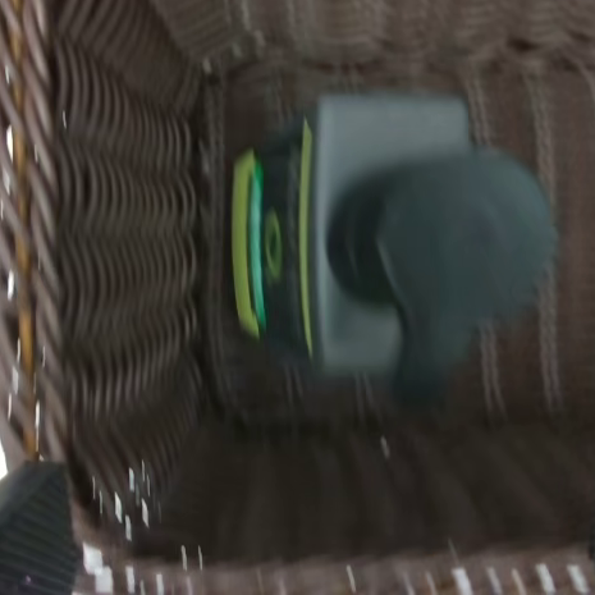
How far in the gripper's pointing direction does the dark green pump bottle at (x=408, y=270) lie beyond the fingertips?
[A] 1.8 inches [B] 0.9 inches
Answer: [B]
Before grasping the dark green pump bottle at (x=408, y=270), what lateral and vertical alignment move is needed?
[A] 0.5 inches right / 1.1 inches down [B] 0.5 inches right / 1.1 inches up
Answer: [B]
